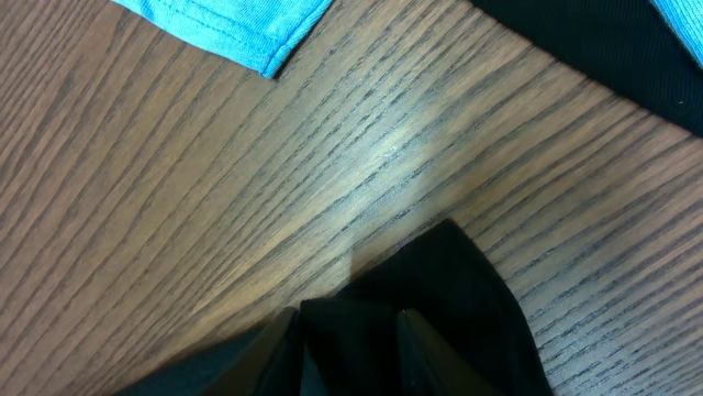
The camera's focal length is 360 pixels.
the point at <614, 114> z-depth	4.4 inches
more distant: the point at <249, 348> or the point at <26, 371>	the point at <26, 371>
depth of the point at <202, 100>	5.7 inches
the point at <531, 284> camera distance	4.8 inches
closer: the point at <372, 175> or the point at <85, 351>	the point at <372, 175>
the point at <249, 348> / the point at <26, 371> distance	7.7 inches
